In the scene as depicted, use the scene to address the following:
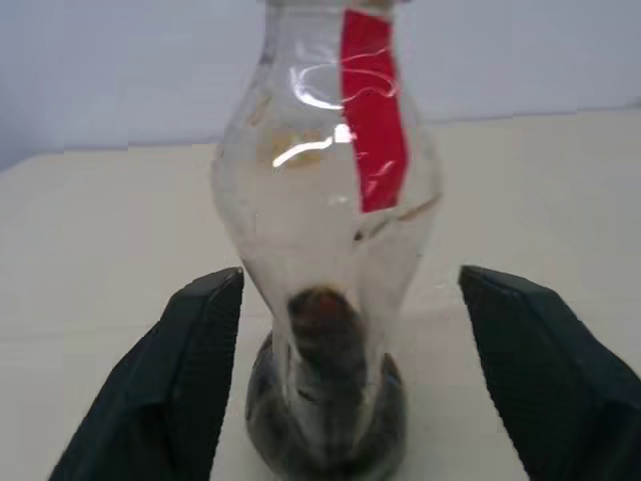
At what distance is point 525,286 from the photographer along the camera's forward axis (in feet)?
0.265

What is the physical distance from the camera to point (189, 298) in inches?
3.06

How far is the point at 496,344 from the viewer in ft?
0.266

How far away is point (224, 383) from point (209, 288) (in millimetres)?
20

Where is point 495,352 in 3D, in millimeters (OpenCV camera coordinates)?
(36, 23, 81)

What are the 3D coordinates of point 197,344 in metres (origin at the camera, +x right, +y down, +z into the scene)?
(-0.021, 0.017, 0.067)

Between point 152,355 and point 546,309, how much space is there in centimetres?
7.0

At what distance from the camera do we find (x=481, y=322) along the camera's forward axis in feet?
0.289

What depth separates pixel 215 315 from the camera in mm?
77

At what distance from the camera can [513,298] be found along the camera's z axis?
76 mm

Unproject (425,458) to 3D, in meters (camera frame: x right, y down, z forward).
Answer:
(0.032, 0.066, 0.119)

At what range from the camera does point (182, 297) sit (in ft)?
0.256

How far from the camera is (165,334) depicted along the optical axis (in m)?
0.067

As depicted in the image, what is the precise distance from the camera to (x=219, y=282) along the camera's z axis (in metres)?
0.087
